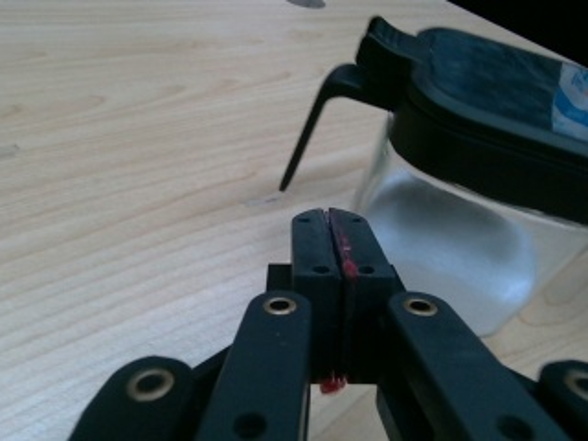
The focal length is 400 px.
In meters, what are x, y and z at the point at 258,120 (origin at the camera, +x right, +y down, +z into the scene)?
(-0.022, -0.061, 0.244)

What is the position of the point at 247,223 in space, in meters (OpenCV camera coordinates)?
(-0.021, 0.001, 0.182)

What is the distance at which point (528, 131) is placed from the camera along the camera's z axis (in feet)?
0.34

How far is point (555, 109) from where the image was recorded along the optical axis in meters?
0.12

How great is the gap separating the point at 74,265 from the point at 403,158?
124 mm

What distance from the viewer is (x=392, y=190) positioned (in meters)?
0.13

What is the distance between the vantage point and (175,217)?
17.5 centimetres

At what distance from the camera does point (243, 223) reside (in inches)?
7.13

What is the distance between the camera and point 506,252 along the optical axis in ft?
0.42

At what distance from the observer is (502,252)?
0.13 metres

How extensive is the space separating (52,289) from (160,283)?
1.46 inches

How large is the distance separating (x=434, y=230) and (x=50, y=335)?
0.429 ft

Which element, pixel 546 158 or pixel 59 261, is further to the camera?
pixel 59 261

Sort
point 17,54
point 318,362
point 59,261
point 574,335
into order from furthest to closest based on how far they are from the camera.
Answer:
1. point 17,54
2. point 574,335
3. point 59,261
4. point 318,362

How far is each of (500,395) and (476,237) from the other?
0.279ft

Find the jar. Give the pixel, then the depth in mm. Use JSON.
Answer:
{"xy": [456, 241], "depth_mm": 132}

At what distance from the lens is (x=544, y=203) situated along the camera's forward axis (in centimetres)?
10.9

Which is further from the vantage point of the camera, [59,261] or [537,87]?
[59,261]
